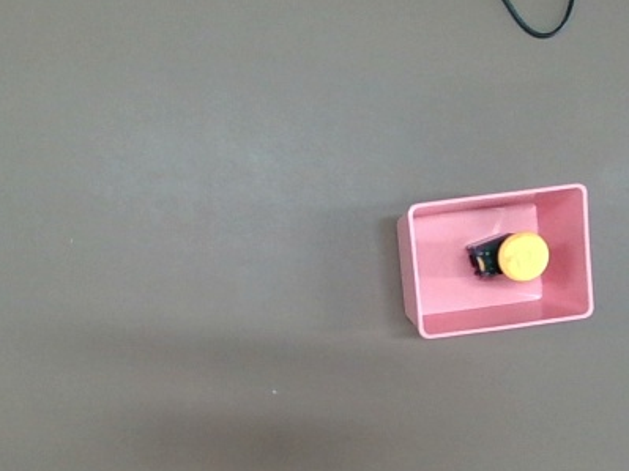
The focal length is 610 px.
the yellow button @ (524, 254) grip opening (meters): 0.040
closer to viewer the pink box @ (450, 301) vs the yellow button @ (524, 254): yellow button
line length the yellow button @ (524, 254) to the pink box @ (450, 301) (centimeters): 9.6
